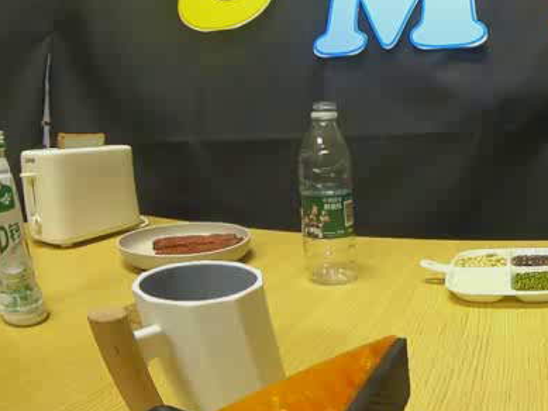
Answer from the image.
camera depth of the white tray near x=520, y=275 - 430 mm
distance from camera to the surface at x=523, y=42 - 693 mm
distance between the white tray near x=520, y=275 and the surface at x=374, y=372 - 377 mm
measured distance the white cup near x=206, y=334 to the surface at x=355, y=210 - 687 mm
